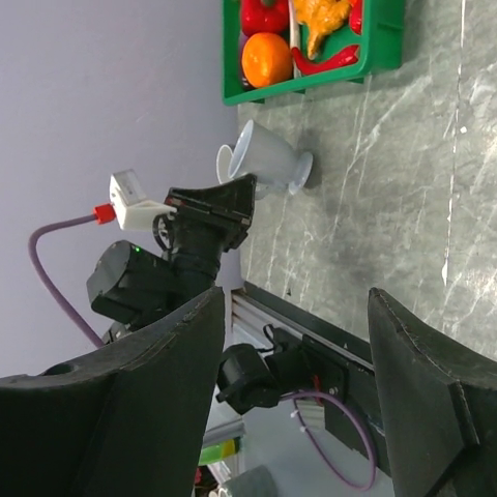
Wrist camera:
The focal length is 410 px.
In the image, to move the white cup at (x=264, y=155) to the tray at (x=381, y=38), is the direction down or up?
Up.
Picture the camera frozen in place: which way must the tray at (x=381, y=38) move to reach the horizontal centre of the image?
Left.
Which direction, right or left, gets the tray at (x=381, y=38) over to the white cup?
Left.
